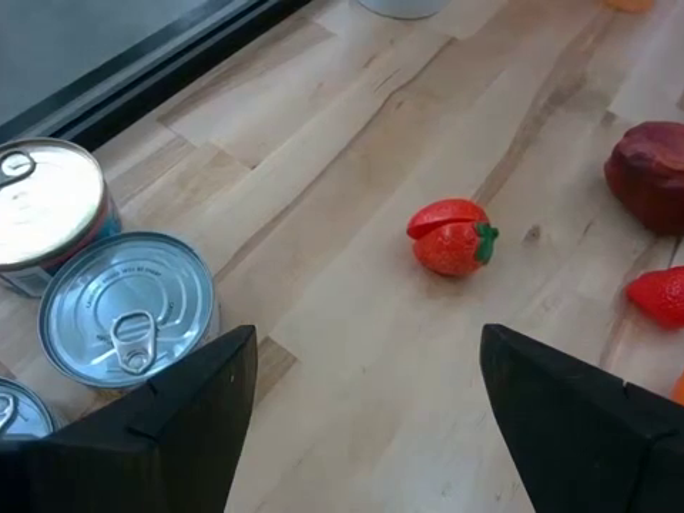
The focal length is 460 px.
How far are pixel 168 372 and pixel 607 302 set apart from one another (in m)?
0.287

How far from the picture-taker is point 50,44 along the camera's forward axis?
62.60 inches

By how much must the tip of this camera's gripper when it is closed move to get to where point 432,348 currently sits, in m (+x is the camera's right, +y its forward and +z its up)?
(0.044, 0.154, -0.032)

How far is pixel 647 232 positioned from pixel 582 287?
0.073 meters

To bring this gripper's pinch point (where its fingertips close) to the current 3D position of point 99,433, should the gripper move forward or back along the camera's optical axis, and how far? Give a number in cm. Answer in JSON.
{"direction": "back", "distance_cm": 5.3}

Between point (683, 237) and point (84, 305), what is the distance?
37.7 centimetres

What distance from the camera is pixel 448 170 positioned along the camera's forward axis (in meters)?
0.334

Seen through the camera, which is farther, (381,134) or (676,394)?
(381,134)

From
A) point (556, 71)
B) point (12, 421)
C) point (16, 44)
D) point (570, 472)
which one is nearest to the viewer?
point (570, 472)

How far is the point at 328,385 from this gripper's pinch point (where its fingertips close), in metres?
0.148

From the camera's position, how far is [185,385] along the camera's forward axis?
0.236 feet

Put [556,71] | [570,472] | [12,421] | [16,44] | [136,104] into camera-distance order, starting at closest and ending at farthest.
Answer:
[570,472], [12,421], [136,104], [556,71], [16,44]

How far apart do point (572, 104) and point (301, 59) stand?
0.743ft

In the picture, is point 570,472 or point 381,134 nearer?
point 570,472

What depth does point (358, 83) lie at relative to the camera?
0.374m

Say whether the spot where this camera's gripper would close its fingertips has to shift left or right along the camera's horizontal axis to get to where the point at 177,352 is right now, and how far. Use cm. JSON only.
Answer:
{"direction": "left", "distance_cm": 8.6}

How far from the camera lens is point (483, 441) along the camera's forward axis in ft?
0.786

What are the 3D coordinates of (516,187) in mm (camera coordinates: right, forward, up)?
(124, 331, 49)

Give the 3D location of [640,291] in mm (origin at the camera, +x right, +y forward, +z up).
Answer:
(179, 279, -21)

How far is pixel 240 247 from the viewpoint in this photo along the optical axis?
0.288 m

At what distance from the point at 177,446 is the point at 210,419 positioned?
1.2 cm

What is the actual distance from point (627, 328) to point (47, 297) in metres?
0.325

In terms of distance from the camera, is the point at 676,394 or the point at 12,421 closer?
the point at 12,421

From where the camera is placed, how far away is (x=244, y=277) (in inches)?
10.93

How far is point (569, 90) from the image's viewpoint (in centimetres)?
39.0

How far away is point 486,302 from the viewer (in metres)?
0.282

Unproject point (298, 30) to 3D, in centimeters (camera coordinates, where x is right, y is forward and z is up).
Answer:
(-3.8, 40.3, 19.8)
